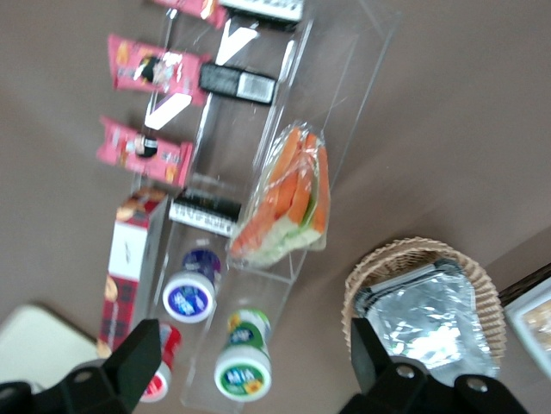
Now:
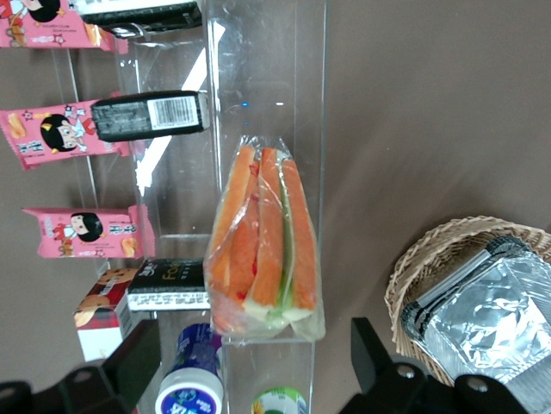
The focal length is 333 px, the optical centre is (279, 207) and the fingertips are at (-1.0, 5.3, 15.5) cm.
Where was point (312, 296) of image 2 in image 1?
[322, 227]
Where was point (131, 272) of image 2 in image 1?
[160, 193]
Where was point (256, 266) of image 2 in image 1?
[293, 201]
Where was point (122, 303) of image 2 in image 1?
[155, 213]
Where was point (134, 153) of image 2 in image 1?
[206, 105]
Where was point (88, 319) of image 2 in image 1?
[126, 215]
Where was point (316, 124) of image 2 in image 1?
[347, 127]
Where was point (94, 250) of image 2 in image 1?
[143, 167]
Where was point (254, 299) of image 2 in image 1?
[288, 216]
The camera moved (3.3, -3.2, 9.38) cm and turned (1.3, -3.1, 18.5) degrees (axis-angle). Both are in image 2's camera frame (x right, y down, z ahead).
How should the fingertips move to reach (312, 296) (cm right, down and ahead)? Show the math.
Same point in image 1: (322, 227)
Lens distortion: small
Without the rotation = (322, 227) rotated by (-1.3, 3.1, -18.5) degrees = (346, 217)
Shift in y = 217 - 296 = -79 px
Pixels from centre = 217 - 207 = 10 px
Depth = (focal length * move down - pixels from centre * move ahead) / shift = (333 * (-3.2) - 10 * 9.38) / (-79) = (-1065.6 - 93.8) / (-79) = -1159.4 / (-79) = 14.7 cm
Right of the camera = (x - centre x) * depth / focal length = (312 - 279) * 14.7 / 333 = 1.5 cm
Down from the camera = (y - centre y) * depth / focal length = (296 - 207) * 14.7 / 333 = 3.9 cm
From the fingertips = (right, down, depth) - fingertips = (1.5, 3.9, 14.7) - (-1.0, 5.3, 15.5) = (2.5, -1.4, -0.8) cm
Between the fingers? maybe
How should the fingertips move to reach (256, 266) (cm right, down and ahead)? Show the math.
Same point in image 1: (293, 201)
Lens distortion: small
Without the rotation = (293, 201) rotated by (-1.3, 3.1, -18.5) degrees = (309, 201)
Shift in y = 201 - 266 = -65 px
Pixels from centre = 201 - 207 = -6 px
Depth = (focal length * move down - pixels from centre * move ahead) / shift = (333 * (-3.2) - (-6) * 9.38) / (-65) = (-1065.6 - (-56.28)) / (-65) = -1009.32 / (-65) = 15.5 cm
Right of the camera = (x - centre x) * depth / focal length = (256 - 279) * 15.5 / 333 = -1.1 cm
Down from the camera = (y - centre y) * depth / focal length = (266 - 207) * 15.5 / 333 = 2.7 cm
From the fingertips = (right, down, depth) - fingertips = (-1.1, 2.7, 15.5) - (-1.0, 5.3, 15.5) = (-0.1, -2.6, 0.0) cm
Between the fingers? no
